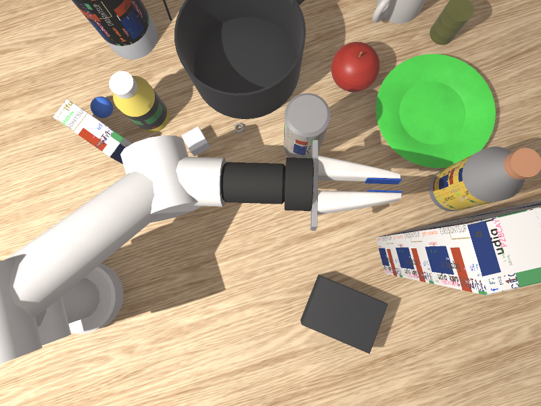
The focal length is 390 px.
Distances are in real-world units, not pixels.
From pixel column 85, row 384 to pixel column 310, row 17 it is 0.63 metres.
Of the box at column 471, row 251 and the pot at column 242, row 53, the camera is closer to the box.
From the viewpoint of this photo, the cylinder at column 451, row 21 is 0.53 metres away.
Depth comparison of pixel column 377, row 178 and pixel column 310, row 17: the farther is pixel column 310, row 17.
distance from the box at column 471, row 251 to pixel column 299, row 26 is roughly 0.38 metres
